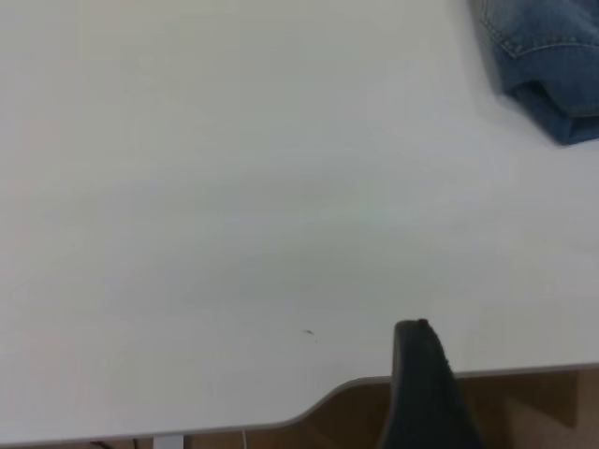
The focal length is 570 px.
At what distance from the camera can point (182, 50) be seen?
53.0 centimetres

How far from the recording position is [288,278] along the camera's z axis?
1.400ft

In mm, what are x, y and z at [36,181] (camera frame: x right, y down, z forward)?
(-217, -40, 468)

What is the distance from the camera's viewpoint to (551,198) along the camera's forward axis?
0.447 m

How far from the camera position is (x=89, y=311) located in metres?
0.415

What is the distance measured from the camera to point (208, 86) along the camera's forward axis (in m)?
0.511

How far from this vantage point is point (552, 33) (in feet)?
1.527

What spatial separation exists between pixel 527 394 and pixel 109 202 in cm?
34.2

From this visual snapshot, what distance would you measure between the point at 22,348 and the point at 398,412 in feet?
1.240

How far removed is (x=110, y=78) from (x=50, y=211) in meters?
0.138

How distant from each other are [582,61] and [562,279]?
0.178 m

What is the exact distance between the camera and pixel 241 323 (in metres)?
0.409

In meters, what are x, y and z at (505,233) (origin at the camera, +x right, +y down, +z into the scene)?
(0.151, 0.002, 0.437)

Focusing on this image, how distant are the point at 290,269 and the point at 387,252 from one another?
7.5 centimetres

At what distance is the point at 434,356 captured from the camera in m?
0.108

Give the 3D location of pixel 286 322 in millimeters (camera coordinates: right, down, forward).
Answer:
(-14, 65, 409)

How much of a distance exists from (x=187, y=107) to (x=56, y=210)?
13.9cm

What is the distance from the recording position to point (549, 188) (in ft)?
1.481
